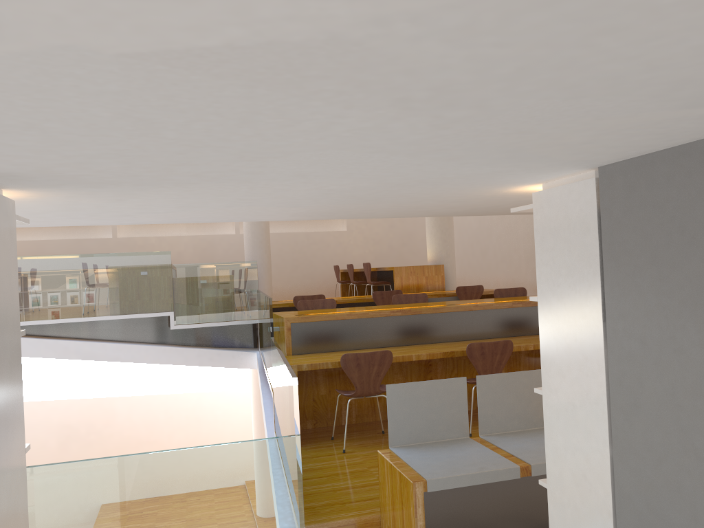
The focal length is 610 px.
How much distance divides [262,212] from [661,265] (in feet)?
5.36

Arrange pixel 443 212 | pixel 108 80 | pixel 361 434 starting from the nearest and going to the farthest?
pixel 108 80, pixel 443 212, pixel 361 434

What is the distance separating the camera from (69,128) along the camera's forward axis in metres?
1.06

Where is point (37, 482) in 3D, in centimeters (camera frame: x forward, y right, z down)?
(266, -137, 95)

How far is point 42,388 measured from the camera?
35.5 feet

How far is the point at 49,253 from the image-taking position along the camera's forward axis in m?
10.8

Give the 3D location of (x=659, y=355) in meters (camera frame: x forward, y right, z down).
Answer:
(1.59, 0.80, 0.24)

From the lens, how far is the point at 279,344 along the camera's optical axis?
533cm

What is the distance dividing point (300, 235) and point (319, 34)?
37.1ft

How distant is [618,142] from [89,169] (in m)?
1.25

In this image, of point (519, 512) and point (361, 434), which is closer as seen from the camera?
point (519, 512)

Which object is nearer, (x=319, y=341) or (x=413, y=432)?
(x=413, y=432)

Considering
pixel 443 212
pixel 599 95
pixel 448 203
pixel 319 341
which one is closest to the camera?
pixel 599 95

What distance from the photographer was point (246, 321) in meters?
8.00

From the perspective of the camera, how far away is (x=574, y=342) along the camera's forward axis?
6.40ft

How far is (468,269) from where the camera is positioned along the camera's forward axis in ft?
39.4

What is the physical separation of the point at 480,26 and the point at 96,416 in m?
11.7

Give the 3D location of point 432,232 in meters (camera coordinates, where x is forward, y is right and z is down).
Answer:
(9.31, 1.22, -0.49)

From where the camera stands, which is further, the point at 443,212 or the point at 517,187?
the point at 443,212

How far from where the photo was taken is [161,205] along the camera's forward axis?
7.29 feet

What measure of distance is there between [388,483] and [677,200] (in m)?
2.06

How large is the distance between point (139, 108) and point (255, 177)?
0.74 m

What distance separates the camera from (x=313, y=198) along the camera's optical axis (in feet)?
7.32
